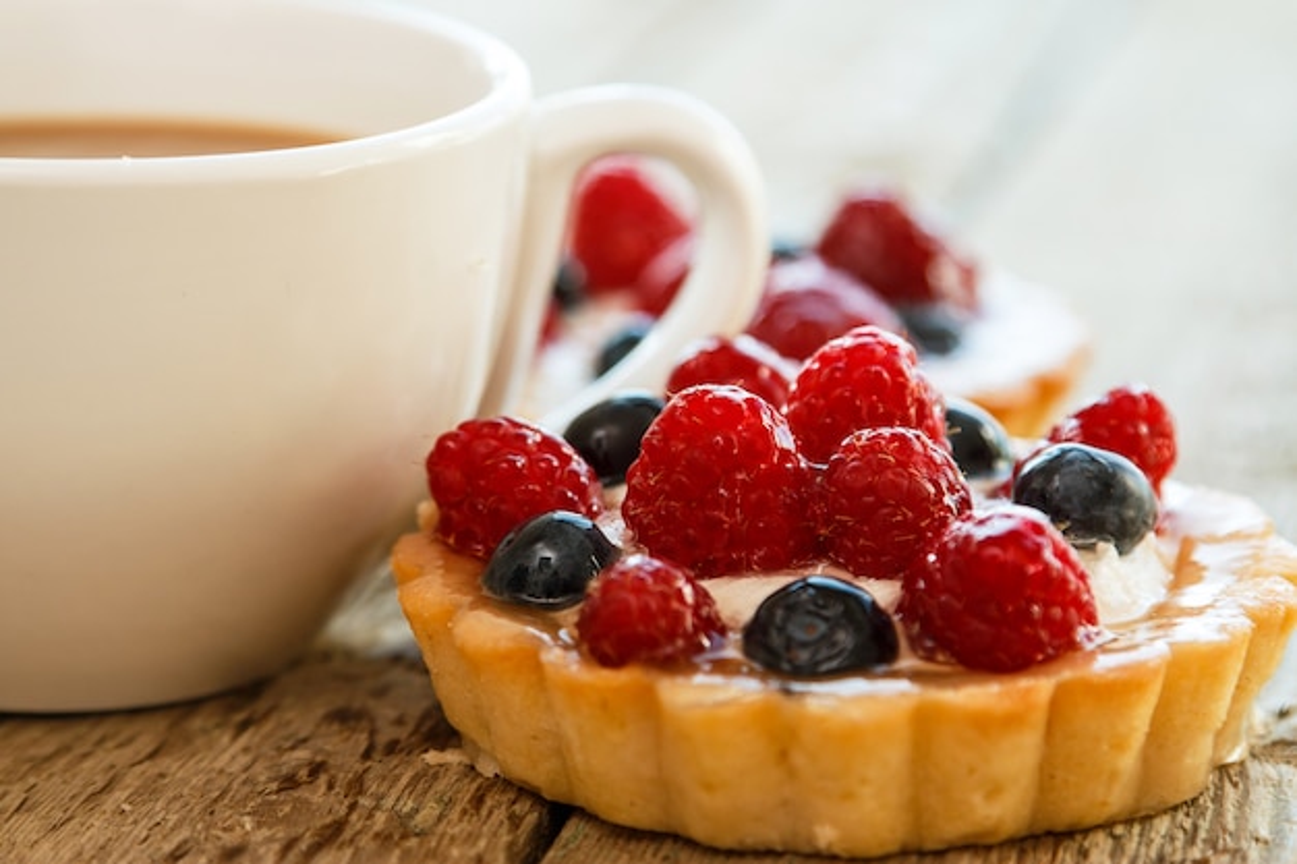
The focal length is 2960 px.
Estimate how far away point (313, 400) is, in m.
0.32
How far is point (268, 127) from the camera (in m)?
0.37
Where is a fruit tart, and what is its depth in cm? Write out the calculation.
Position in the image: (813, 295)
Edges: (564, 262), (1086, 336)
Size in pixels = √((1086 − 564)² + (336 − 262)²) = 527 px
Real size ≈ 7.6 cm
Distance from the camera = focal length × real size / size in pixels = 2960 × 7.6 / 527 = 42.7 cm
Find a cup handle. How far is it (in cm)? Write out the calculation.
Position in the image: (715, 231)
Edges: (550, 425), (690, 98)
Size in pixels = √((690 − 550)² + (425 − 98)²) = 356 px
Real size ≈ 4.4 cm
Distance from the camera = focal length × real size / size in pixels = 2960 × 4.4 / 356 = 36.6 cm
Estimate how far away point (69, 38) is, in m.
0.37
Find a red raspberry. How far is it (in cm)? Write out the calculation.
Position in the image: (999, 593)
Edges: (902, 597), (1088, 587)
Size in pixels = √((1088 − 902)² + (597 − 587)²) = 186 px
Real size ≈ 1.8 cm
Distance from the camera = focal length × real size / size in pixels = 2960 × 1.8 / 186 = 28.6 cm
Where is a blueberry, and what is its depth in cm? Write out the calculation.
Position in the image: (819, 628)
Edges: (744, 630), (896, 630)
Size in pixels = 896 − 744 = 152 px
Real size ≈ 1.5 cm
Distance from the camera = focal length × real size / size in pixels = 2960 × 1.5 / 152 = 29.2 cm
